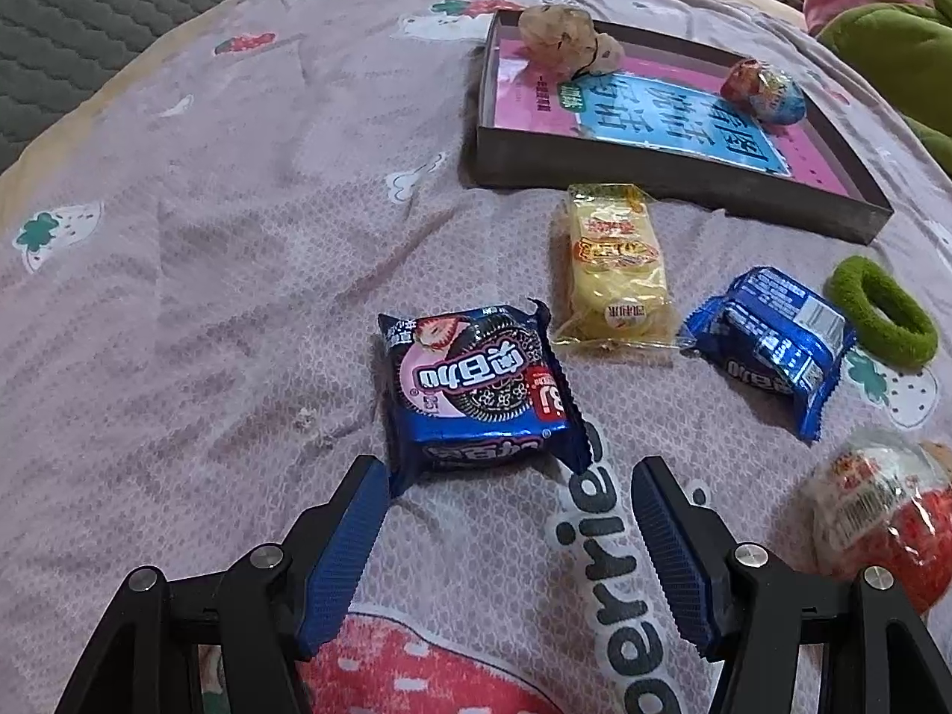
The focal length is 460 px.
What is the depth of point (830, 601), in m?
0.06
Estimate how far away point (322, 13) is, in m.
0.39
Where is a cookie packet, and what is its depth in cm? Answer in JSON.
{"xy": [480, 389], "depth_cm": 14.3}
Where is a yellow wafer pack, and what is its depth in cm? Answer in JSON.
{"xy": [614, 265], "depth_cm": 18.3}
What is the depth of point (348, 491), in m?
0.10
